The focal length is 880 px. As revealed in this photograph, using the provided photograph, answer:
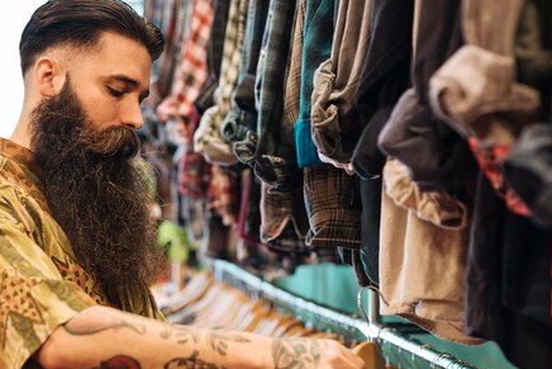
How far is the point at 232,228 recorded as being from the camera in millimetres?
3410

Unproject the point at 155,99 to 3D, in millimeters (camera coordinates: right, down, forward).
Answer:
(-518, -364, 3777)

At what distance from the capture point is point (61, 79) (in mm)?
1641

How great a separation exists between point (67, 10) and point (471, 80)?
95 centimetres

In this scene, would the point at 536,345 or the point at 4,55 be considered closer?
the point at 536,345

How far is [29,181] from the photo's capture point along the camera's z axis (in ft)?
5.31

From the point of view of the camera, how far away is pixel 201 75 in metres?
2.95

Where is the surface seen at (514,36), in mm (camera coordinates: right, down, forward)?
(261, -162, 982)

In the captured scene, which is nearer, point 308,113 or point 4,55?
point 308,113

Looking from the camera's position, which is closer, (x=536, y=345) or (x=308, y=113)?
(x=536, y=345)

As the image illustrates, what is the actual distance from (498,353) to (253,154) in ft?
3.22

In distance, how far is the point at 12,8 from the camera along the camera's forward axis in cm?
505

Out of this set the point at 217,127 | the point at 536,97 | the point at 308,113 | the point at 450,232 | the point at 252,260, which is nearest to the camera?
the point at 536,97

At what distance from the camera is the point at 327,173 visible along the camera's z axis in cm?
165

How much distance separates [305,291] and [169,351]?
2846 mm

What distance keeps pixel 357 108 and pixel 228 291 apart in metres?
2.41

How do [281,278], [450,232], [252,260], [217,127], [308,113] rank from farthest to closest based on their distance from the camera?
[281,278] → [252,260] → [217,127] → [308,113] → [450,232]

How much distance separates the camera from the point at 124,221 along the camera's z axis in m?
1.72

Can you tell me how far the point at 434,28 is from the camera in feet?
3.52

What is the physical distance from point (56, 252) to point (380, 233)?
1.89ft

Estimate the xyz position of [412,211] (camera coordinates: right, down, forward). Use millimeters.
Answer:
(186, 36, 1217)

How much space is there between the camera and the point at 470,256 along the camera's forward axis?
3.60 ft

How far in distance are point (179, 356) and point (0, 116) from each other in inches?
166
